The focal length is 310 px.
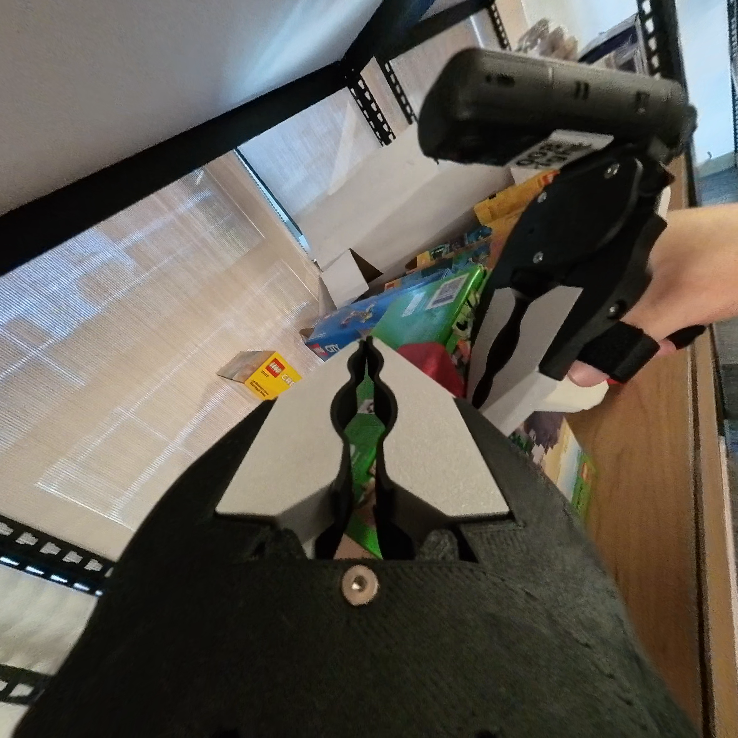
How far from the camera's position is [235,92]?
57.8 cm

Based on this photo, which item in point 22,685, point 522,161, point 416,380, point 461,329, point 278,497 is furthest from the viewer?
point 22,685

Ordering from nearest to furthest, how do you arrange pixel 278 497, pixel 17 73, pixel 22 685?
pixel 278 497 < pixel 17 73 < pixel 22 685

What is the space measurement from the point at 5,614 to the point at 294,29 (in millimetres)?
980

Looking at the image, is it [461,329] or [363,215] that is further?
[363,215]

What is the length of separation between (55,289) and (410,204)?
1.896 feet

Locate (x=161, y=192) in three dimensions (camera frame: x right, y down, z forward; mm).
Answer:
(-369, -315, 552)

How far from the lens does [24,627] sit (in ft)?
1.341

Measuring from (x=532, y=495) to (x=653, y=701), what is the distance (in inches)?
1.23

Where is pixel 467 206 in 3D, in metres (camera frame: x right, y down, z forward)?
(0.183, -0.300, 0.572)

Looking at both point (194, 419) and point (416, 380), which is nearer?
point (416, 380)

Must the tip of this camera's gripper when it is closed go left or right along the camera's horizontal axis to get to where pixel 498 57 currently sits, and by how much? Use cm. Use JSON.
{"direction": "right", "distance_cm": 4.9}

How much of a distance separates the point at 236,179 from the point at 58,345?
0.437 m

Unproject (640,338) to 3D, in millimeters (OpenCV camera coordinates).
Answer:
(118, -13, 135)

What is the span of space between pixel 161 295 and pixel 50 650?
531mm

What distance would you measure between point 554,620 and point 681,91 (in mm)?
209

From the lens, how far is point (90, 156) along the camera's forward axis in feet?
1.435

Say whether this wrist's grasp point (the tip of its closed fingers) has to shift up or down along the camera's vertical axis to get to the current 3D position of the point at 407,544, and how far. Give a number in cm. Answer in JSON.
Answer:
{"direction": "down", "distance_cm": 7.9}

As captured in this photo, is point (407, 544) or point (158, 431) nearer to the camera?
point (407, 544)

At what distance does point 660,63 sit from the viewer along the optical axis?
0.611 metres

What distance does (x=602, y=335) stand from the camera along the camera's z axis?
0.142 m

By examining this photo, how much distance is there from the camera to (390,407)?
3.78 inches

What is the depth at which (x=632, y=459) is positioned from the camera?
1.035ft

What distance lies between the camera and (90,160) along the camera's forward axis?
44.7cm

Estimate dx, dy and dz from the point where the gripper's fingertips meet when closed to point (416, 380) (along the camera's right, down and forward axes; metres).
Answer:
(0.017, 0.018, -0.048)

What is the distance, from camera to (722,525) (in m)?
0.275

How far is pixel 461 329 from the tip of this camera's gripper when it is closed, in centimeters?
7.7
